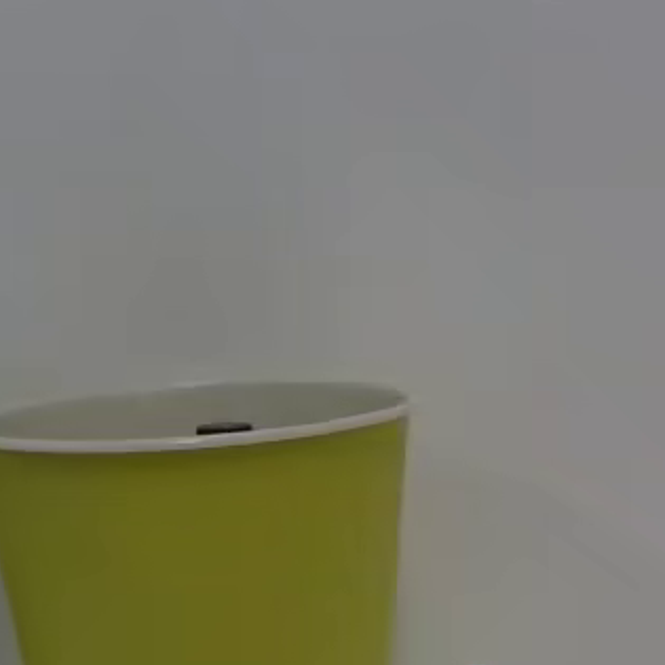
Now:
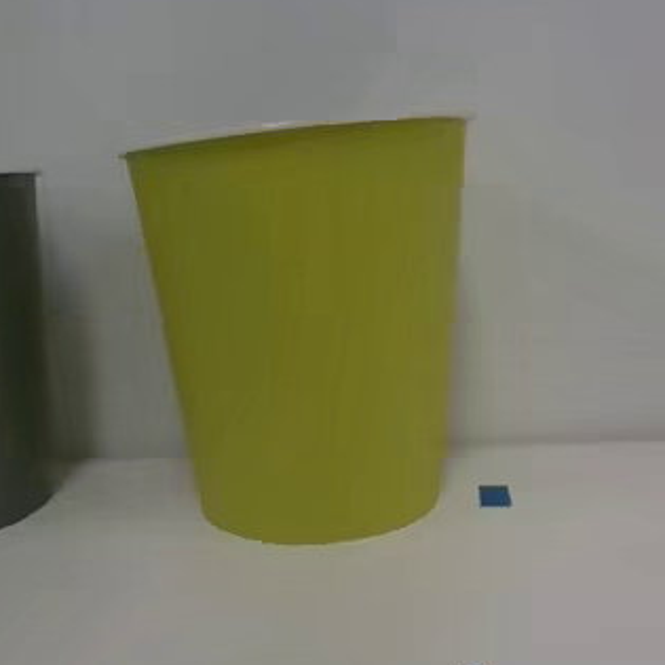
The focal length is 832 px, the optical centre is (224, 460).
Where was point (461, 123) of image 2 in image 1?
[404, 421]
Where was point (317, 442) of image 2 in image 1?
out of view
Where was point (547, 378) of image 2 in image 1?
[488, 659]
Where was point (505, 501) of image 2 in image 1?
out of view
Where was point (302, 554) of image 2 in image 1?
out of view
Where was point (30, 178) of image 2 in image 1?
out of view
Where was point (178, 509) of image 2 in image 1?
out of view
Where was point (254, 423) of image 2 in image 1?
out of view
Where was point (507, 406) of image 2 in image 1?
out of view
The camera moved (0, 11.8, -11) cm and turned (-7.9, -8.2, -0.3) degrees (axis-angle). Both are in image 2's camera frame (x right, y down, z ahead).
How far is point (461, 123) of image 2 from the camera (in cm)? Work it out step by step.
In image 1: (404, 421)
Lens distortion: small
Without the rotation = (404, 421) rotated by (7.9, 8.2, 0.3) degrees = (538, 301)
Disparity in y = 301 - 123 = 178 px
Pixels from centre = 301 - 460 = -159 px
Depth = (focal length · move down - pixels from centre · move ahead) / disparity = (832 · 11.8 - (-159) · (-11)) / 178 = (9817.6 - 1749) / 178 = 8068.6 / 178 = 45.3 cm
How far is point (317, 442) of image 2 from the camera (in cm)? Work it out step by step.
In image 1: out of view, so can't triangulate
Estimated depth ≈ 47.5 cm
